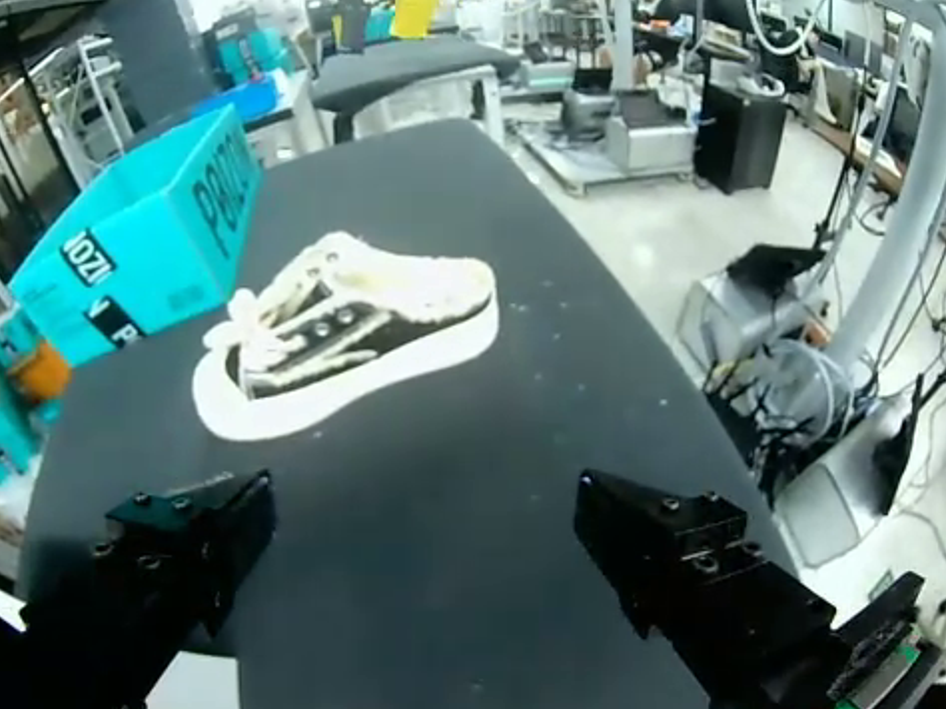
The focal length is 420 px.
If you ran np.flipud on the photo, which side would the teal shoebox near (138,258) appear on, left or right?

left

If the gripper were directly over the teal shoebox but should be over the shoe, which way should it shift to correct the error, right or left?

right

